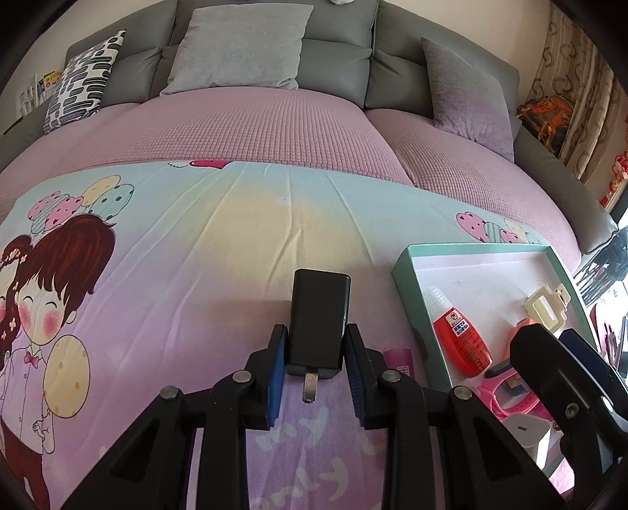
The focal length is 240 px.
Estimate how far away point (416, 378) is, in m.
0.137
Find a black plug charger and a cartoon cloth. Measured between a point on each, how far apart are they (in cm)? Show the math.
Black plug charger: pixel (320, 319), depth ≈ 11.4 cm
Cartoon cloth: pixel (235, 235), depth ≈ 18.1 cm
Gap across the image ≈ 8.2 cm
Depth gap = 18.1 − 11.4 = 6.7 cm
Total distance = √(gap across the image² + depth gap²) = √(8.2² + 6.7²) = 10.6 cm
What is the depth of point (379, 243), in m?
0.201
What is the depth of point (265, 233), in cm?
18.7
